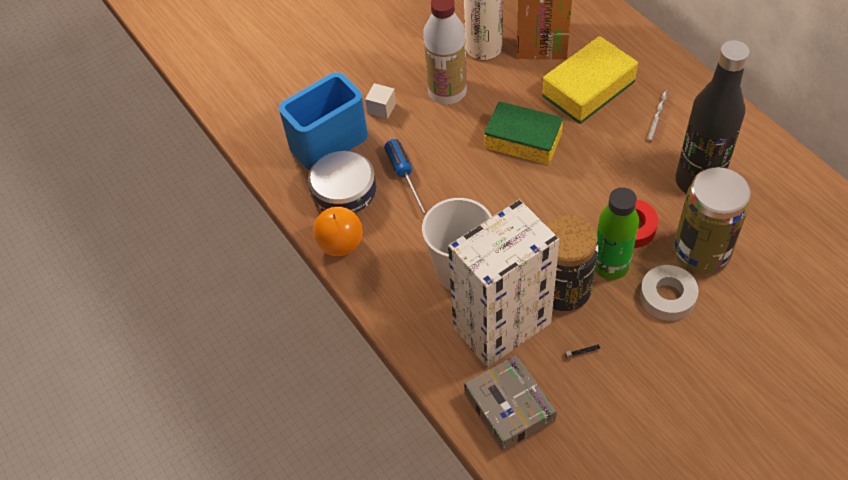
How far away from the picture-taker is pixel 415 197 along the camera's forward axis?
1.283 meters

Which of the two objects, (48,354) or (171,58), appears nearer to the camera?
(171,58)

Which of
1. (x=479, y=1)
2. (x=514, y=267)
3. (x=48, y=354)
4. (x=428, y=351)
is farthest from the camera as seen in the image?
(x=48, y=354)

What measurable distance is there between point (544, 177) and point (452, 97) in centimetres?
17.7

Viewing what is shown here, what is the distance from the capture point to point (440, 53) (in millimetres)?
1304

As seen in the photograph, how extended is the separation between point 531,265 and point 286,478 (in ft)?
3.295

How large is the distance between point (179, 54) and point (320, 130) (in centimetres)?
31.9

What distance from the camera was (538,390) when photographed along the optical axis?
3.637ft

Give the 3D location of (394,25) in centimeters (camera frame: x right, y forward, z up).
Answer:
(-4.3, 147.6, 31.4)

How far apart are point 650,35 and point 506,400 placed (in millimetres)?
619

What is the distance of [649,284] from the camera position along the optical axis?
1185mm

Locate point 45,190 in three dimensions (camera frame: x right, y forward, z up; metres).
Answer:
(-0.861, 2.291, 0.113)

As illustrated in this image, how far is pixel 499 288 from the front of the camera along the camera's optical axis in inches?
40.51

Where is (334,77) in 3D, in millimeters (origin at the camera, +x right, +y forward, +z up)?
(-117, 1317, 213)

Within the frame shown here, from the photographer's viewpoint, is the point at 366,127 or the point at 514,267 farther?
the point at 366,127

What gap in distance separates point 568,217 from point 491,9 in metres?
0.362

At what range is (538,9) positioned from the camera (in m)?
1.344

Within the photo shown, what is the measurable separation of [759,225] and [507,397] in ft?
1.313

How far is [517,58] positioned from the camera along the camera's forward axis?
56.02 inches

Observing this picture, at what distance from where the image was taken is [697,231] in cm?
114.5

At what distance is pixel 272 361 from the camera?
79.29 inches

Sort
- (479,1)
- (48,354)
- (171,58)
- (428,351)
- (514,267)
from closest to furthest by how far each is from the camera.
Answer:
(514,267)
(428,351)
(479,1)
(171,58)
(48,354)

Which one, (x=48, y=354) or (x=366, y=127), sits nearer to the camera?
(x=366, y=127)
